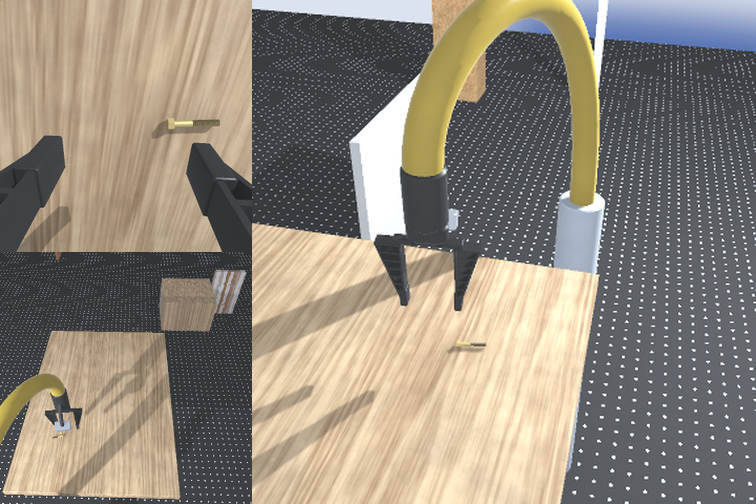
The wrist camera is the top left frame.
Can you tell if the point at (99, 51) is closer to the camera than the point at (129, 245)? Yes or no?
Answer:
Yes
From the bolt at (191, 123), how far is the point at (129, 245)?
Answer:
6.2 inches
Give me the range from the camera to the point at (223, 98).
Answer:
6.5 inches
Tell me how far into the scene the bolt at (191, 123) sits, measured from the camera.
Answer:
6.5 inches
